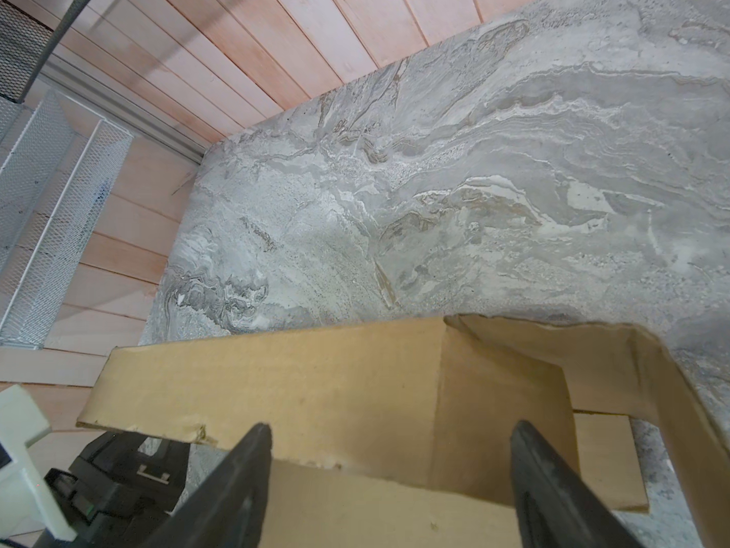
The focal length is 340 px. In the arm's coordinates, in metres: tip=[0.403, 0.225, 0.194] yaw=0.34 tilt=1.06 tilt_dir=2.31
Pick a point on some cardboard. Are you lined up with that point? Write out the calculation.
Cardboard: at (400, 401)
Going straight down, the gripper lands at: (402, 440)
Error right in the image ≈ -0.002 m
Error up in the image ≈ 0.010 m
Image right, in the arm's axes = (cos(yaw), sin(yaw)) = (cos(0.34), sin(0.34)) = (0.943, 0.333)
Image up, in the arm's axes = (-sin(yaw), cos(yaw)) = (-0.333, 0.943)
Move = error right * image right + error up * image up = -0.002 * (0.943, 0.333) + 0.010 * (-0.333, 0.943) = (-0.005, 0.009) m
Target = tip + move = (0.403, 0.225) + (-0.005, 0.009) = (0.398, 0.234) m
Distance to move = sqrt((-0.005)^2 + 0.009^2) = 0.010 m
Lined up (within 0.02 m)? 0.010 < 0.02, so yes
